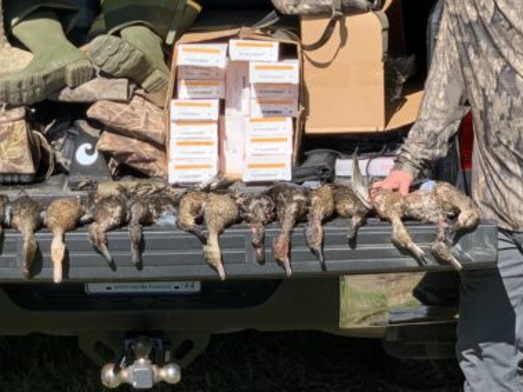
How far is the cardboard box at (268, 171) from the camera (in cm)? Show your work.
Endpoints: (244, 170), (292, 170)
Actual size ≈ 15.7 cm
Size in pixels = 292 - 244 = 48 px
Focal length ≈ 1360 px
Depth = focal length × actual size / size in pixels = 1360 × 15.7 / 48 = 444.8 cm
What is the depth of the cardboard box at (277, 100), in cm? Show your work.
Endpoints: (249, 99), (299, 99)
Actual size ≈ 16.1 cm
Size in pixels = 299 - 249 = 50 px
Depth = focal length × actual size / size in pixels = 1360 × 16.1 / 50 = 437.9 cm
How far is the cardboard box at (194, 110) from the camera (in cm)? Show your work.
Endpoints: (169, 110), (219, 110)
Actual size ≈ 16.6 cm
Size in pixels = 219 - 169 = 50 px
Depth = focal length × actual size / size in pixels = 1360 × 16.6 / 50 = 451.5 cm
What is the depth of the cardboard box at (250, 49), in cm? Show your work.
Endpoints: (228, 50), (279, 51)
Actual size ≈ 16.8 cm
Size in pixels = √((279 - 228)² + (51 - 50)²) = 51 px
Depth = focal length × actual size / size in pixels = 1360 × 16.8 / 51 = 448.0 cm
